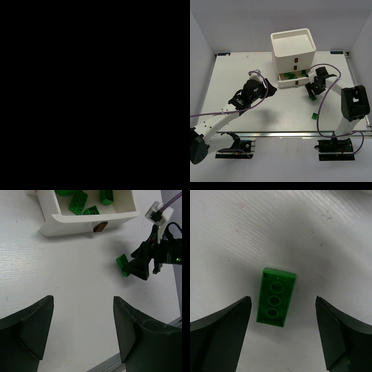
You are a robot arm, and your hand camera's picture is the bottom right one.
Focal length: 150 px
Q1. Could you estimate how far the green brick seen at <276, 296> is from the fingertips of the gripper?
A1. I estimate 0.8 centimetres.

